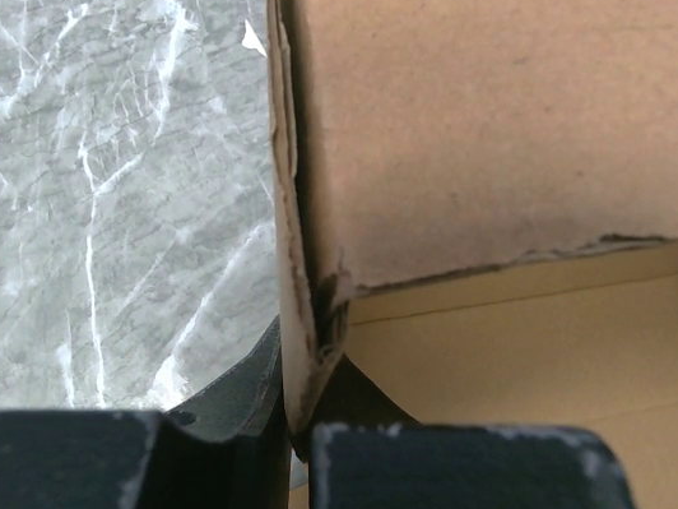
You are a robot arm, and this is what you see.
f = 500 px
[request] I need to know if pixel 579,343 is closer than 0.3 m to the camera. True or false?
[reply] true
[request] Distance to pixel 240,331 exceeds distance to pixel 650,101 by how much? Roughly is fine. Reply in plain English.
[reply] Looks like 0.15 m.
[request] Between pixel 484,4 and pixel 455,371, which is at greater depth? Reply in plain English.
[reply] Pixel 455,371 is deeper.
[request] Tell me how far into the scene pixel 630,194 sits, measured from the camera. Roughly is fine. Reply in plain English.
[reply] About 0.07 m from the camera.
